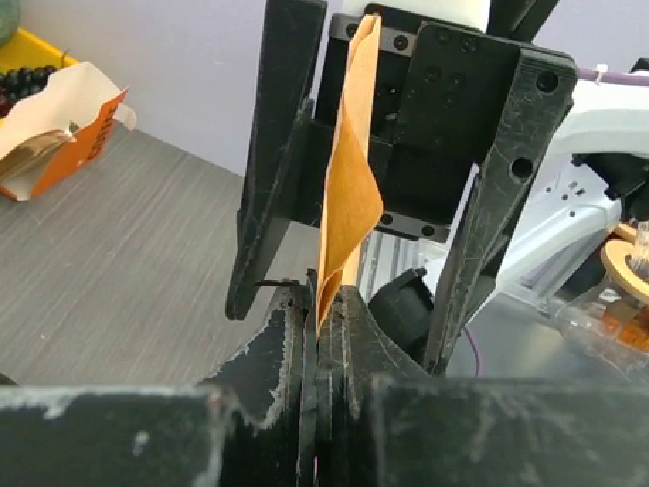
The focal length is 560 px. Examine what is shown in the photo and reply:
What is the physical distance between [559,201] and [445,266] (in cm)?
36.5

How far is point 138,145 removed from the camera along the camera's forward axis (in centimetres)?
79.0

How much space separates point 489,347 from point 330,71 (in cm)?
60.9

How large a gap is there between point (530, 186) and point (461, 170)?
38 mm

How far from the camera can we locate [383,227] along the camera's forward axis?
260 millimetres

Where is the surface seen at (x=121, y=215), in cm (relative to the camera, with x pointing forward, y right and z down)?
(68.0, -24.8, -3.4)

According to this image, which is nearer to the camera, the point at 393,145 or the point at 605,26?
the point at 393,145

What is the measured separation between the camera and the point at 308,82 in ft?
0.681

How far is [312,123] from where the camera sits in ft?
0.756

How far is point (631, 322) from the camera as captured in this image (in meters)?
0.833

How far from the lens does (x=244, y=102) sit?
797mm

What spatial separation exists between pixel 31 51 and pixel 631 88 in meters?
0.749

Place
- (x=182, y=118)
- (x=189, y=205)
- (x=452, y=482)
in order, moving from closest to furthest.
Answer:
(x=452, y=482)
(x=189, y=205)
(x=182, y=118)

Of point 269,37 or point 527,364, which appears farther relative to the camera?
point 527,364

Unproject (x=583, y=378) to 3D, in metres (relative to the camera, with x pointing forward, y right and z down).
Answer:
(0.784, 0.366, 0.191)

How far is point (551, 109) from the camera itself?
0.643ft

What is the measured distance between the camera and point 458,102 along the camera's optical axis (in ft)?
0.717

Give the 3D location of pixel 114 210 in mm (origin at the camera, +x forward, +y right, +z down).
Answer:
(684, -258, -41)

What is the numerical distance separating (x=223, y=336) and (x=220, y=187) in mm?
258

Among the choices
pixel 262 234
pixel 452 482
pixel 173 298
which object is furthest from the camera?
pixel 173 298

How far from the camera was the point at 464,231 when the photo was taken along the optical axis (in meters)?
0.197

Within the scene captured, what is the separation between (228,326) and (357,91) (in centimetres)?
51.8

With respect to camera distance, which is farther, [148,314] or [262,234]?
[148,314]
